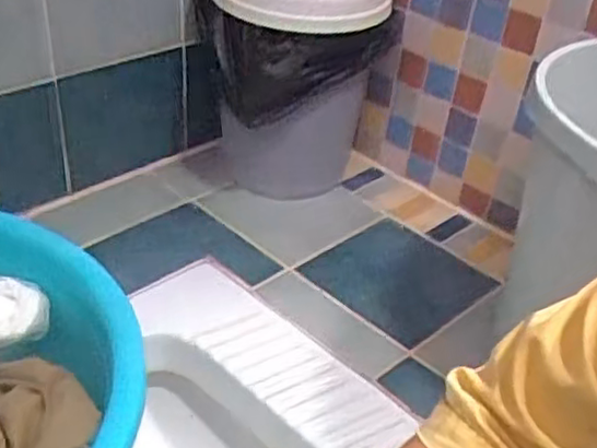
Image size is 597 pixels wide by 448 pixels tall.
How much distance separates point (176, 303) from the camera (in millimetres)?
898

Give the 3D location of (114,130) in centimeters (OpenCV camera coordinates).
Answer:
(-26.1, -13.0, 108.0)

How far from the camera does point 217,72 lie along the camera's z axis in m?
0.987

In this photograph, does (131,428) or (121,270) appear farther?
(121,270)

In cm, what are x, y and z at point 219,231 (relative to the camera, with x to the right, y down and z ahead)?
(-11.1, 1.1, 104.8)

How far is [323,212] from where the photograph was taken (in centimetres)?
115.2

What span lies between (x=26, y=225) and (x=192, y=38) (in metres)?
0.434

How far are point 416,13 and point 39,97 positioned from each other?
51.5 centimetres

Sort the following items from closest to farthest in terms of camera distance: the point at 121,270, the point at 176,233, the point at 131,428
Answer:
the point at 131,428 → the point at 121,270 → the point at 176,233

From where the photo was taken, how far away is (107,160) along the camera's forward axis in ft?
3.747

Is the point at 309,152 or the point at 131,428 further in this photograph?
the point at 309,152

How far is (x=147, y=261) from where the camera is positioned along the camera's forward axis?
3.174 feet

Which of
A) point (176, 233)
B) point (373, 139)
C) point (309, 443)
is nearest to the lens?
point (309, 443)

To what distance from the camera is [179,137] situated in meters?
1.153

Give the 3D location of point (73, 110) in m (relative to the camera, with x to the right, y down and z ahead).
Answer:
(-0.302, -0.150, 1.029)

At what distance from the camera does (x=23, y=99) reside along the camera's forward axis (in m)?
0.979

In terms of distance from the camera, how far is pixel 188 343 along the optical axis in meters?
0.859

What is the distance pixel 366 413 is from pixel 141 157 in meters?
0.575

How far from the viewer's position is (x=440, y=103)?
43.72 inches

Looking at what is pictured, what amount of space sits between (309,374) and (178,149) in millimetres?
490

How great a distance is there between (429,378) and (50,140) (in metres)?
0.613

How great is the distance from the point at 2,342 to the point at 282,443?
0.311 m
